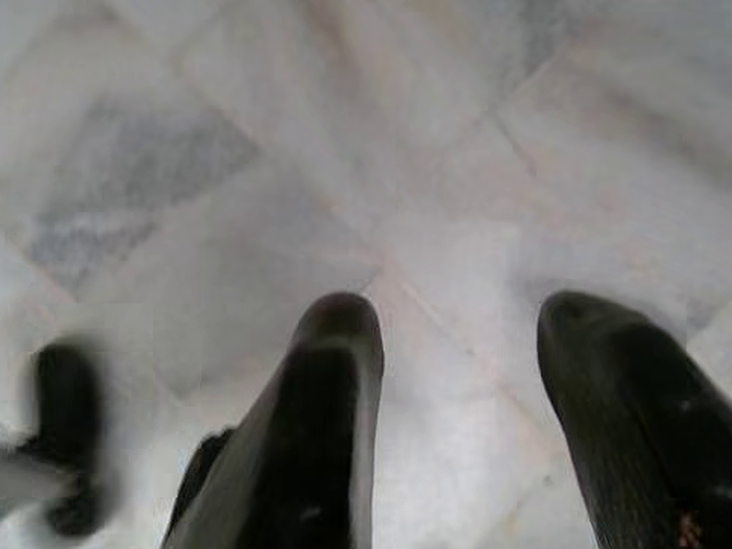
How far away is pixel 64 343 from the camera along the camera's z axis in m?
0.647

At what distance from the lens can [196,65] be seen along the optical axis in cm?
64.9

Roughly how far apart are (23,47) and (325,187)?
0.348 meters

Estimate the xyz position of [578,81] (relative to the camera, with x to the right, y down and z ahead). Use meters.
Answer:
(0.223, -0.203, 0.634)

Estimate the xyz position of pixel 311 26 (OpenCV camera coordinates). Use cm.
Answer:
(-5.7, -26.0, 64.7)

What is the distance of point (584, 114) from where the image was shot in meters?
0.633

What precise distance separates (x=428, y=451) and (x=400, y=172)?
291 mm

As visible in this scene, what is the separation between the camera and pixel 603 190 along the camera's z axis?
2.072ft

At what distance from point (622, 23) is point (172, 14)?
1.556 ft

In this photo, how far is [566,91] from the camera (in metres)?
0.634

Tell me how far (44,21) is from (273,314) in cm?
38.9

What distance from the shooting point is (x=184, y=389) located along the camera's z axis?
641 millimetres

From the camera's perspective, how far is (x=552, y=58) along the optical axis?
0.635m

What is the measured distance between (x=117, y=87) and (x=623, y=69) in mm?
531

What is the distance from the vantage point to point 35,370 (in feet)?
2.115

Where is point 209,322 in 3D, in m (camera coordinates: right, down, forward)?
(-0.160, 0.049, 0.642)

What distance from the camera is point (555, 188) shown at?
2.077 feet

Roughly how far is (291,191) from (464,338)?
0.235 meters
